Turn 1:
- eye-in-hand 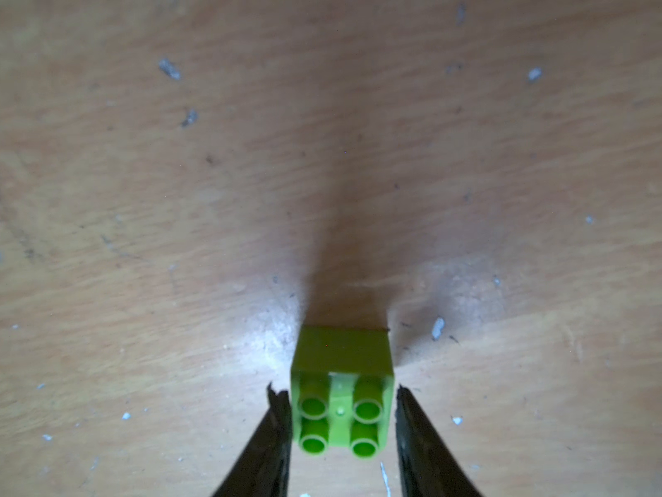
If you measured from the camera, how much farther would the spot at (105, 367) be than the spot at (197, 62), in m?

Estimated 0.043 m.

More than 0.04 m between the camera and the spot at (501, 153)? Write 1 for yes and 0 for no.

1

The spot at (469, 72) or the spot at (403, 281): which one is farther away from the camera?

The spot at (403, 281), by depth.

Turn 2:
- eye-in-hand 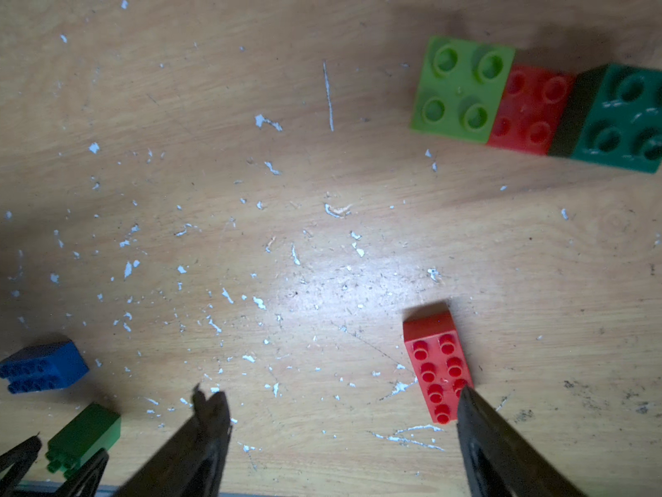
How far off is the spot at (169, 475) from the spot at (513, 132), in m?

Roughly 0.166 m.

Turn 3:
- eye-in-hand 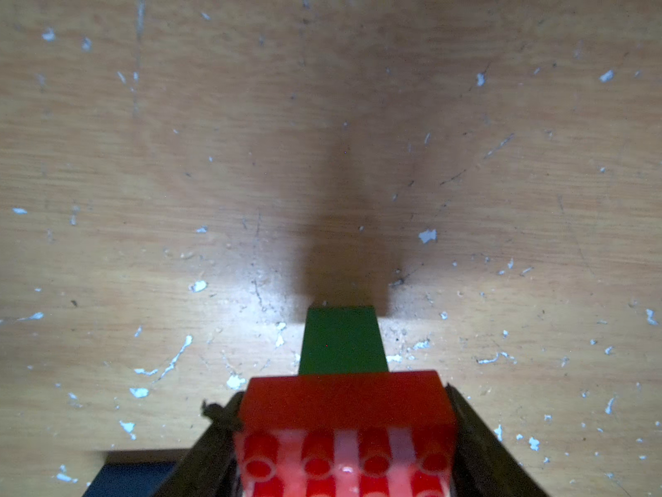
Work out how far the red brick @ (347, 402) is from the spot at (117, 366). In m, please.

That's roughly 0.128 m.

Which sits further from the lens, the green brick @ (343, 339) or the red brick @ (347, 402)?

The green brick.

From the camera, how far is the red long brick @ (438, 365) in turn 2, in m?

Maybe 0.169 m.

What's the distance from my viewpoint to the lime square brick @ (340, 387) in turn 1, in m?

The camera is 0.084 m from the lime square brick @ (340, 387) in turn 1.

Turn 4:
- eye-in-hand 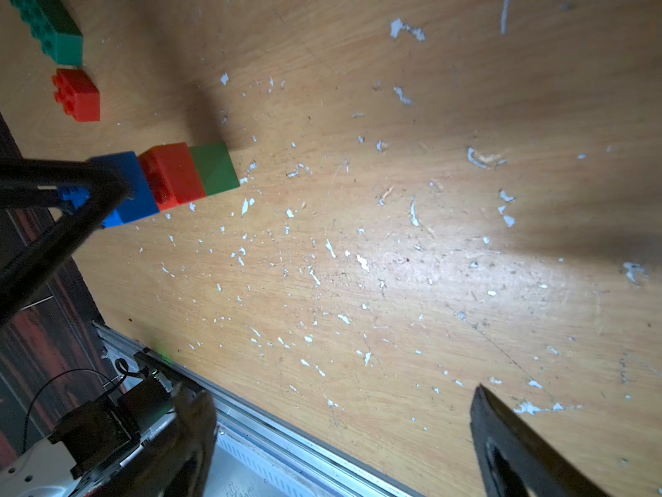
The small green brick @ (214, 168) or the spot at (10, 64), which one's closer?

It's the small green brick @ (214, 168).

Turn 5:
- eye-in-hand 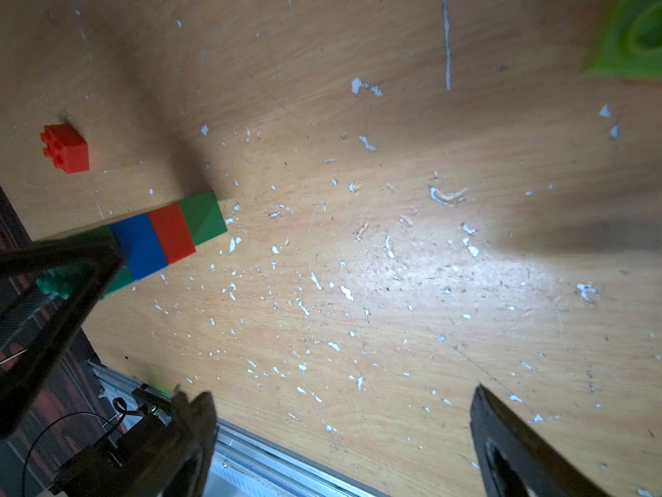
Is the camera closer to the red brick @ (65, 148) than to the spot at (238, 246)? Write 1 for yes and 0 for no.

0

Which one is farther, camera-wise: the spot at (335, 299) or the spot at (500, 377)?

The spot at (335, 299), I'd say.

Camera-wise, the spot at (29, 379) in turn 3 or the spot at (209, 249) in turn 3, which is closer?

That's the spot at (209, 249) in turn 3.

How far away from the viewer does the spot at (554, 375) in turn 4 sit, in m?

Somewhere near 0.136 m.

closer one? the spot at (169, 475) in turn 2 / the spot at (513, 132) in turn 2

The spot at (169, 475) in turn 2, it seems.

